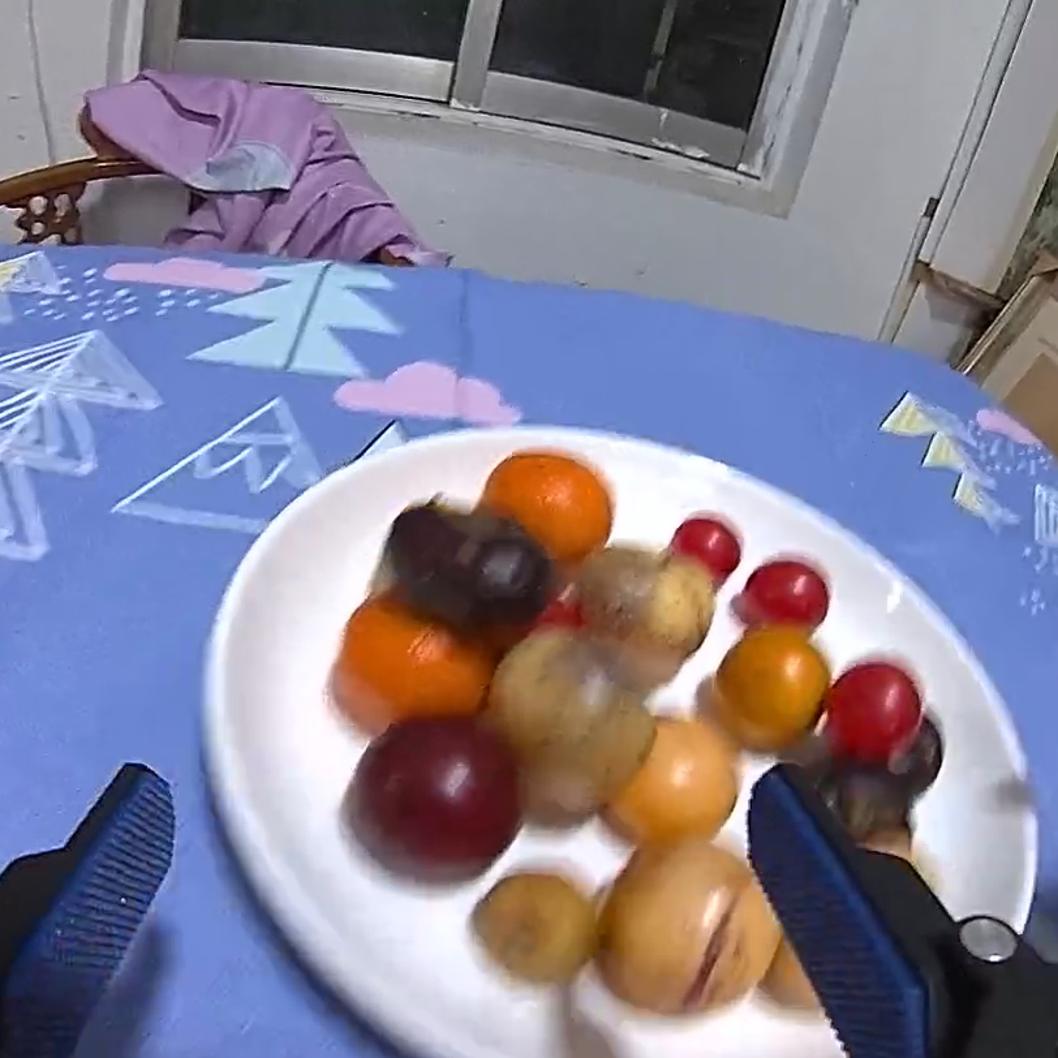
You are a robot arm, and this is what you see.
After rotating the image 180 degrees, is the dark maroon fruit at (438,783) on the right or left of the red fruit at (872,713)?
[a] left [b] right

[b]

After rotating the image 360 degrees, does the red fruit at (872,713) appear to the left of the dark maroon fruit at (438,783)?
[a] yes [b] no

[b]

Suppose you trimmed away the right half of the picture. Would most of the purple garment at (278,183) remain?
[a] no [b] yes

[b]

